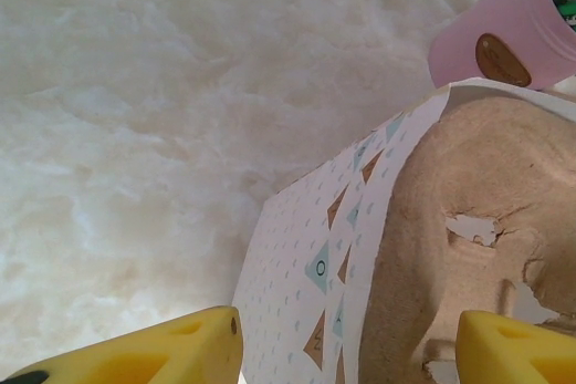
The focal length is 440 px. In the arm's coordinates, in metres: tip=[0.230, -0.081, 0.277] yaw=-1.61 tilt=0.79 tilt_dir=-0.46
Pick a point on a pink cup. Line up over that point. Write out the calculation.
Pink cup: pixel (512, 39)
Going straight down, the gripper lands at: (350, 329)
Error right in the picture ≈ 0.198 m
Error up in the picture ≈ 0.197 m
Picture right, in the arm's axes = (cos(yaw), sin(yaw)) = (cos(-1.61), sin(-1.61)) = (-0.039, -0.999)
Picture up, in the arm's axes = (-sin(yaw), cos(yaw)) = (0.999, -0.039)
Move = error right × picture right + error up × picture up = 0.198 × (-0.039, -0.999) + 0.197 × (0.999, -0.039) = (0.189, -0.205) m
Target = tip + move = (0.230, -0.081) + (0.189, -0.205) = (0.419, -0.286) m
Distance to move = √(0.189² + (-0.205)²) = 0.279 m
Lined up to begin with (within 0.02 m)? 0.279 ≥ 0.02, so no
